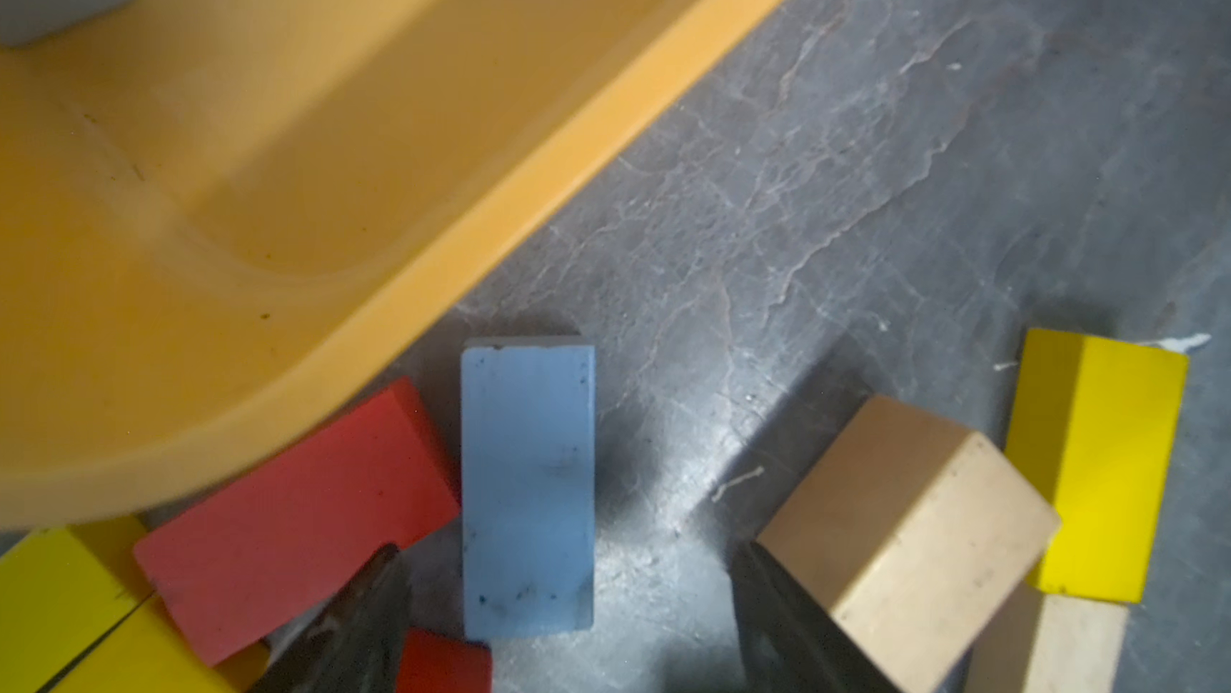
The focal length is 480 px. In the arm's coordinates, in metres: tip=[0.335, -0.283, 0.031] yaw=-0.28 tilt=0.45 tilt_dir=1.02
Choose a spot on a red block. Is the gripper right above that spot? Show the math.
Red block: pixel (294, 516)
Where the gripper would land: (564, 527)
Offset right in the picture ≈ -0.056 m
Offset up in the picture ≈ 0.005 m
Picture right, in the arm's axes = (cos(yaw), sin(yaw)) = (cos(-0.28), sin(-0.28)) = (0.961, -0.276)
Picture up, in the arm's axes = (-sin(yaw), cos(yaw)) = (0.276, 0.961)
Move = offset right · picture right + offset up · picture up = -0.056 · (0.961, -0.276) + 0.005 · (0.276, 0.961) = (-0.052, 0.020) m
Target = tip + move = (0.335, -0.283) + (-0.052, 0.020) = (0.283, -0.263) m
Distance to move = √((-0.052)² + 0.020²) = 0.056 m
Lined up (within 0.02 m)? 0.056 ≥ 0.02, so no
